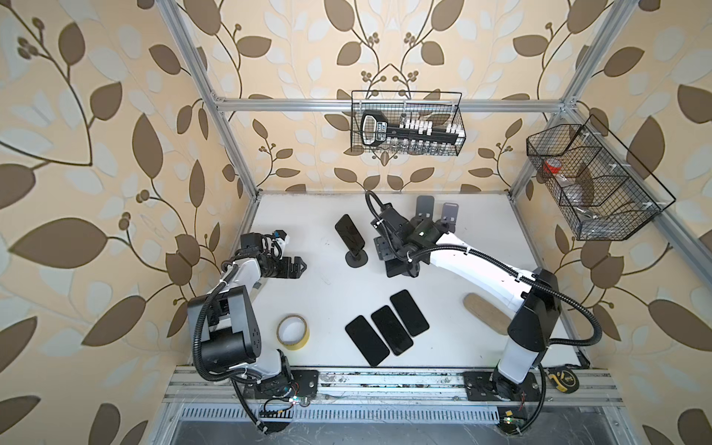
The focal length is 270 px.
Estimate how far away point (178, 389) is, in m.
0.75
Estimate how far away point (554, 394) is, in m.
0.75
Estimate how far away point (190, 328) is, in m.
0.45
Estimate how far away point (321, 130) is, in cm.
102.6
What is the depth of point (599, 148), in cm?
76.5
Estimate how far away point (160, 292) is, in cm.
72.2
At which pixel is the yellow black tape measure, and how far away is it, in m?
(567, 381), 0.736 m
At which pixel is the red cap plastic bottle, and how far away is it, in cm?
(552, 165), 89.1 cm
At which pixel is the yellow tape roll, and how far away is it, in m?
(294, 347), 0.830 m
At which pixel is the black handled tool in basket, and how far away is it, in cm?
(376, 129), 85.6 cm
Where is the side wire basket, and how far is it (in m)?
(605, 194), 0.743 m
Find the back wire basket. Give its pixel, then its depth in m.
(428, 123), 0.825 m
